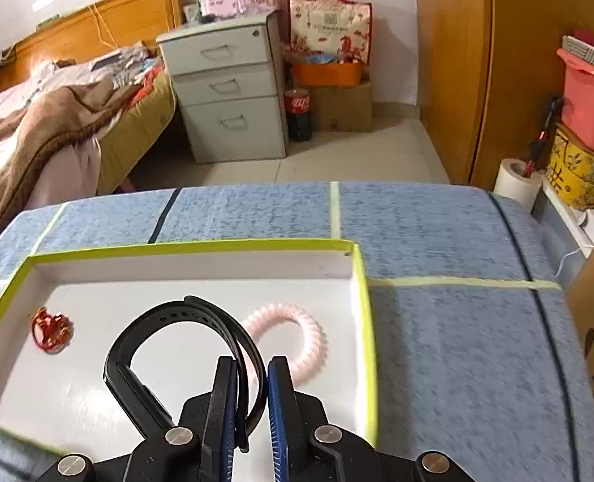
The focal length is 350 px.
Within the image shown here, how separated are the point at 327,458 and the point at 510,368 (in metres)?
0.17

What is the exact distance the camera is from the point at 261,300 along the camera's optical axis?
0.23m

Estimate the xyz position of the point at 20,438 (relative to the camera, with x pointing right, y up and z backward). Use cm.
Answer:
(-18.0, -12.8, -14.7)

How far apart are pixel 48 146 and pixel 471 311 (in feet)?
2.74

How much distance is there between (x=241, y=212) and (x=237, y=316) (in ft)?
0.36

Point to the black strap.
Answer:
(161, 329)

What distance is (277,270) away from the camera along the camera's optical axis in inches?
9.36

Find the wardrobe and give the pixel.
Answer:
[533,25]

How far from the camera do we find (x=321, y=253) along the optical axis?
0.23m

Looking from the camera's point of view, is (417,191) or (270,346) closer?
(270,346)

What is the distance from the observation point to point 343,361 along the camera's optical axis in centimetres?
19.2

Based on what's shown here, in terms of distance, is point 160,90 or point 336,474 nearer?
point 336,474

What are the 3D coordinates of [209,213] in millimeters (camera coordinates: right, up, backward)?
(-76, 25, -300)

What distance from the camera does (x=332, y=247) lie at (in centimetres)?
22.3

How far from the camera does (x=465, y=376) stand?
0.583 ft

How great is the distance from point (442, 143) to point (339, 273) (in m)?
1.18

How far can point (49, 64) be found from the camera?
134.4cm

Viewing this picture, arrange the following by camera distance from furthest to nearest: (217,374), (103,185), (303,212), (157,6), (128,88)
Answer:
(157,6) > (128,88) > (103,185) > (303,212) > (217,374)

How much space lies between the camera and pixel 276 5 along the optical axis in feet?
3.97
